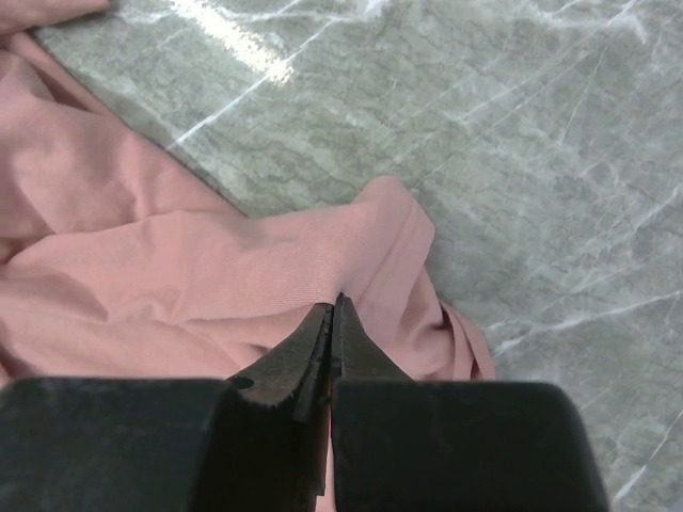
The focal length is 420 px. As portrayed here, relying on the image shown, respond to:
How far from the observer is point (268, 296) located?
183 millimetres

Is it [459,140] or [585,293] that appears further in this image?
[585,293]

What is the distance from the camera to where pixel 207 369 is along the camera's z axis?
0.254 metres

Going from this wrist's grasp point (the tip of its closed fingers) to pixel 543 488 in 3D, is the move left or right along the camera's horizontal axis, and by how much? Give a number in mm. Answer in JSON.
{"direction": "right", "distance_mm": 19}

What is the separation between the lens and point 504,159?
0.241 meters

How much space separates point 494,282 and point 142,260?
0.669 ft

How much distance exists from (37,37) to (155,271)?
141mm

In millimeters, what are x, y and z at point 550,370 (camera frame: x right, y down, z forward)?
(130, 76, 271)

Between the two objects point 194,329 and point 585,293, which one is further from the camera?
point 585,293

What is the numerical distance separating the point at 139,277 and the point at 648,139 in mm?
298

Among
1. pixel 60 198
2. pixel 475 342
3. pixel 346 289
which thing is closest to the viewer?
pixel 346 289

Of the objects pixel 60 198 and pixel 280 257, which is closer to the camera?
pixel 280 257

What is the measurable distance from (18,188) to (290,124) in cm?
14.2

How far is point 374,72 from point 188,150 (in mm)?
113

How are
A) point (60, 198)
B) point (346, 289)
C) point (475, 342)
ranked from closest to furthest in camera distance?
point (346, 289), point (60, 198), point (475, 342)

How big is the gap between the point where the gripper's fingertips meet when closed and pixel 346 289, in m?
0.024

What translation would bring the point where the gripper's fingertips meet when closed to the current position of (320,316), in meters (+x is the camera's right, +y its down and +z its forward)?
(-0.003, -0.001, -0.030)

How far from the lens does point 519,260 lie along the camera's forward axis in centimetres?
25.4

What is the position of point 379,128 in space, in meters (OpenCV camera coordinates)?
(0.017, -0.071, 0.236)

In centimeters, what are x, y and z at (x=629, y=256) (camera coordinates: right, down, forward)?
(17.1, 0.2, 25.5)

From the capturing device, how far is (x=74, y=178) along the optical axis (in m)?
0.208

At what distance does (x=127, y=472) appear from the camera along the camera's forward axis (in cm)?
3.0

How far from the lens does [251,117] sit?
234mm

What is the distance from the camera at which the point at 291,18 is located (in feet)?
0.732

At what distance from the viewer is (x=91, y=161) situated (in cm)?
20.8

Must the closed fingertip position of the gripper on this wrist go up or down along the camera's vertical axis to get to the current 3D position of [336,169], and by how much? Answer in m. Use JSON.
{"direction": "up", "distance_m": 0.067}

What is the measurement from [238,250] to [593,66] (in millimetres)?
216
